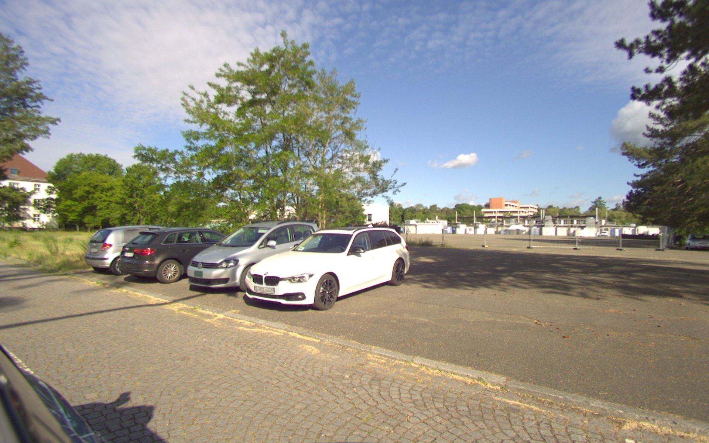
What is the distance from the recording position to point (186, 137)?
15.7 metres

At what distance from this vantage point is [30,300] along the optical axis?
736cm

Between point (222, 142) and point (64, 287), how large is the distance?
761 cm

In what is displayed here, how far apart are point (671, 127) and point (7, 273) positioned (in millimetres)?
52918

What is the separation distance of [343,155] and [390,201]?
3.60 m

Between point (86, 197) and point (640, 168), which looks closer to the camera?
point (640, 168)

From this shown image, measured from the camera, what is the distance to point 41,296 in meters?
7.90

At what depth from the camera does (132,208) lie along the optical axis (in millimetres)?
63383

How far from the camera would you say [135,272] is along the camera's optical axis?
9417mm

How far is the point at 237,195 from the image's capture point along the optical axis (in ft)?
60.1

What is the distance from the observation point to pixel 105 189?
67.1 meters

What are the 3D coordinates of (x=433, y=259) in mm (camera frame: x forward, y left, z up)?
(14804, -3383, -1533)

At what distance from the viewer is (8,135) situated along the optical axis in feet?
179

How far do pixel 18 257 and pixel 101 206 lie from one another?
56579mm

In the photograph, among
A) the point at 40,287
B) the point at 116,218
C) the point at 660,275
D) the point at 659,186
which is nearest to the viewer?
the point at 40,287

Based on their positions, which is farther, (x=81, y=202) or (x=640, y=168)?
(x=81, y=202)

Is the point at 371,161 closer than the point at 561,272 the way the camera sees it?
No

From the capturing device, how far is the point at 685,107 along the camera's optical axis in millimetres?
8470

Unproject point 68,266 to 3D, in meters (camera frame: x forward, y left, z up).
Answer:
(12.89, 9.82, -1.57)

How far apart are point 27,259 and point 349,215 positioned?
14.3 metres

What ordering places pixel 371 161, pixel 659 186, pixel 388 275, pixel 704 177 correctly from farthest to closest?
pixel 659 186
pixel 704 177
pixel 371 161
pixel 388 275

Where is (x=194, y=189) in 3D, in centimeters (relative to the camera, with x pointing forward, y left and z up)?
(1540, 647, 124)

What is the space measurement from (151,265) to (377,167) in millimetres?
14136
